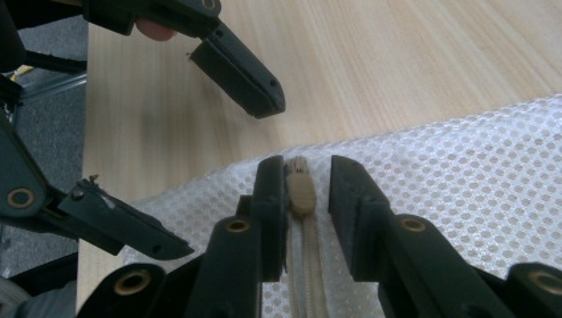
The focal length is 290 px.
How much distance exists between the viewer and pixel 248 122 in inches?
5.67

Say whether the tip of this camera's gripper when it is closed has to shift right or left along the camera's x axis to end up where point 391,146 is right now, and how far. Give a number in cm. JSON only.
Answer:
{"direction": "right", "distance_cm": 3.9}

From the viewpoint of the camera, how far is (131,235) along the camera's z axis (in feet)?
0.288

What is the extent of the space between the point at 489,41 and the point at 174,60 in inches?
6.47

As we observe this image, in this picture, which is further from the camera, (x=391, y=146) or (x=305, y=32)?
(x=305, y=32)

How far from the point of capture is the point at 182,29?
10.6cm

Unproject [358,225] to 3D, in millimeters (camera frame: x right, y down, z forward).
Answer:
(19, 16, 69)

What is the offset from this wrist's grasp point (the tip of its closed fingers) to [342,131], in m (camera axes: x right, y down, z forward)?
(0.020, -0.019, 0.020)

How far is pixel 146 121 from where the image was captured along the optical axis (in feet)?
0.513

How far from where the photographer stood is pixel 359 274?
0.234 ft

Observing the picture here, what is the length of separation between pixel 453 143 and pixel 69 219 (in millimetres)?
139

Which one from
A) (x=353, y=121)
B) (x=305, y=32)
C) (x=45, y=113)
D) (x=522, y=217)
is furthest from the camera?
(x=45, y=113)

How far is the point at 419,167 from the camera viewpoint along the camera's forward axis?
119mm

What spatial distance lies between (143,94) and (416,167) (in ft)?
0.483

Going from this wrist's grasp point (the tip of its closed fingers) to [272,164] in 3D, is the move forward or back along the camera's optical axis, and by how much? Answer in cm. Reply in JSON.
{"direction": "back", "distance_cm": 1.9}

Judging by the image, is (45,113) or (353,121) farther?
(45,113)

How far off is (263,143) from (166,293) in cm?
9.1

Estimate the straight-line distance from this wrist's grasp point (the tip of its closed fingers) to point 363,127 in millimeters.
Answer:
40

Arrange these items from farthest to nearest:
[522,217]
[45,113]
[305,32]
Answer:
[45,113], [305,32], [522,217]

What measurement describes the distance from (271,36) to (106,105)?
0.103m

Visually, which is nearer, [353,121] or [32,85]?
[353,121]

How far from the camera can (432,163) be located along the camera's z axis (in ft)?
0.387

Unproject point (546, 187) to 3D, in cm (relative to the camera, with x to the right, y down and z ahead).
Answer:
(9.9, 1.1, 10.6)

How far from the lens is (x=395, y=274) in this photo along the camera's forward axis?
58mm

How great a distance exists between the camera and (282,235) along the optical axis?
73mm

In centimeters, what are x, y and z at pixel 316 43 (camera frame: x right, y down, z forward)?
(1.9, -6.2, 15.4)

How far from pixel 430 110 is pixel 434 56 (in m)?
0.030
